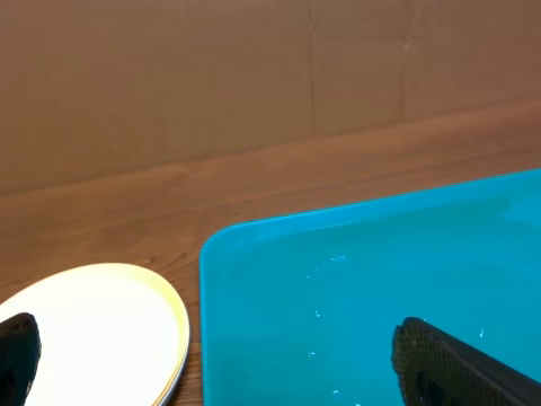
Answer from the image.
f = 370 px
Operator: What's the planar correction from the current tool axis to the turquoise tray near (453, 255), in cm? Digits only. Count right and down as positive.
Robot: [20.6, 10.8]
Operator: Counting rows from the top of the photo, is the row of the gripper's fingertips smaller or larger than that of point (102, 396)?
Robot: smaller
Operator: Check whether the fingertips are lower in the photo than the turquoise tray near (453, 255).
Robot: yes
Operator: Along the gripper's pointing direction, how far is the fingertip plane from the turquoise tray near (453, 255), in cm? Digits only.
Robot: 19.6
